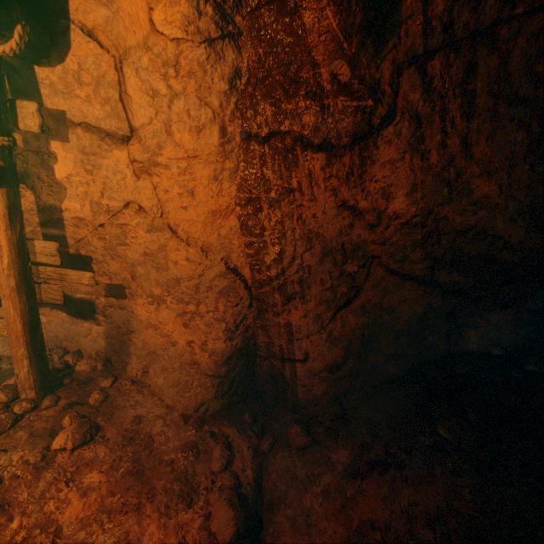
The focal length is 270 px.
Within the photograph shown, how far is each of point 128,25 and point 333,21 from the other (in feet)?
5.58

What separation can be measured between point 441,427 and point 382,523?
1212 mm

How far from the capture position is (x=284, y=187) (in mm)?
2838

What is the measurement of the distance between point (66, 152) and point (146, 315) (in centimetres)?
206

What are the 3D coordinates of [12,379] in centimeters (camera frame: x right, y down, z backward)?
(-332, 138, -348)

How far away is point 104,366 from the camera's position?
3.97m

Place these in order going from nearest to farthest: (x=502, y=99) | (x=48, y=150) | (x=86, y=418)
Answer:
1. (x=502, y=99)
2. (x=48, y=150)
3. (x=86, y=418)

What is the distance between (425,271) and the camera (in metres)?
3.41

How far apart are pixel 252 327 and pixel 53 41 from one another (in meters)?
3.48

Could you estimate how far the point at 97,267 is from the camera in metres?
3.54

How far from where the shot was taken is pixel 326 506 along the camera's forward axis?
8.66ft

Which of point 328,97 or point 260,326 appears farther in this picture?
point 260,326

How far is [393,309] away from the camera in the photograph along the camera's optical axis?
11.9 ft

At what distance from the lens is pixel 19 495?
2484 mm

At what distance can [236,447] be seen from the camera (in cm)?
317

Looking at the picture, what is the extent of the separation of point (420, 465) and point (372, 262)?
88.1 inches

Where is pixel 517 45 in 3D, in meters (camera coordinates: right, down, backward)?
(2.13, -1.97, -2.36)

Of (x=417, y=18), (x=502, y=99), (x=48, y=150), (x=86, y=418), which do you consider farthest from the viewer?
(x=86, y=418)

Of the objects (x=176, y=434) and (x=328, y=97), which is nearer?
(x=328, y=97)

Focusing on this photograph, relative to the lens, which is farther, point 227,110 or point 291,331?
point 291,331

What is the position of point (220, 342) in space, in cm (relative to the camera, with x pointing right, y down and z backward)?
(-64, 87, -339)

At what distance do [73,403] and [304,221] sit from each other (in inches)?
143

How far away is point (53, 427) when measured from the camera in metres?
3.07
